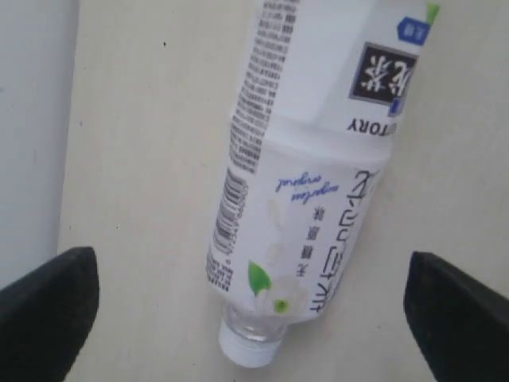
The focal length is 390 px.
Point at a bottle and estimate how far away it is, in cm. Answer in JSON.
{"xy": [316, 115], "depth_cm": 12.2}
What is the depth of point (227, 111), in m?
0.21
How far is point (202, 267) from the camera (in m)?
0.24
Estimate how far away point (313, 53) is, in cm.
11.7
